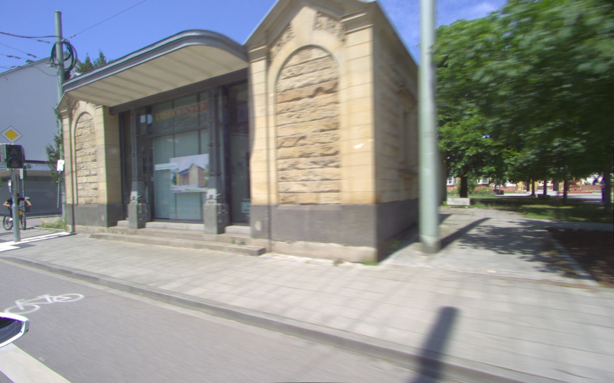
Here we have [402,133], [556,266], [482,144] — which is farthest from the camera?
[482,144]

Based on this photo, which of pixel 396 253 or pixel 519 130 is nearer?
pixel 519 130

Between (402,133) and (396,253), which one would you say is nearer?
(396,253)

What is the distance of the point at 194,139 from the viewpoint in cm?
916

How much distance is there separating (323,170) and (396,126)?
2132 mm

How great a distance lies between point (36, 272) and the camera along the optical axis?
6490 mm

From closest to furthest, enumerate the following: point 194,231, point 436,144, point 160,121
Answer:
point 436,144 → point 194,231 → point 160,121

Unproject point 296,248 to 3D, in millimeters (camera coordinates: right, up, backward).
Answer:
(-225, -1020, -6551)

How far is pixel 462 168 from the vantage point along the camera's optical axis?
58.8 ft

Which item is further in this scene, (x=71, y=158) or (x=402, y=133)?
(x=71, y=158)

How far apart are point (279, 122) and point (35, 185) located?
2500cm

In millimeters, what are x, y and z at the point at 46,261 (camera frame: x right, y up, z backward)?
(-5830, -1380, -7021)

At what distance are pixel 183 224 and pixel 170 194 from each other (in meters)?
1.54

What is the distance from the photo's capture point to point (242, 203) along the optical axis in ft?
30.2

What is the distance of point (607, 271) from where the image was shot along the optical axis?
4928 mm

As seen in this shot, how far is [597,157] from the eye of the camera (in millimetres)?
5943

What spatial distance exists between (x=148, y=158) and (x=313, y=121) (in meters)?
6.34

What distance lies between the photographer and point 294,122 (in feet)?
21.7

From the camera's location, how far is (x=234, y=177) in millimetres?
9078

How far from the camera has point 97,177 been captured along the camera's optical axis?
10.8m

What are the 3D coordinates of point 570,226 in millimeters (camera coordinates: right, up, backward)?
(7468, -798, -8898)

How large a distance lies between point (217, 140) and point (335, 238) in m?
4.01

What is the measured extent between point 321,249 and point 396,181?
2293 mm
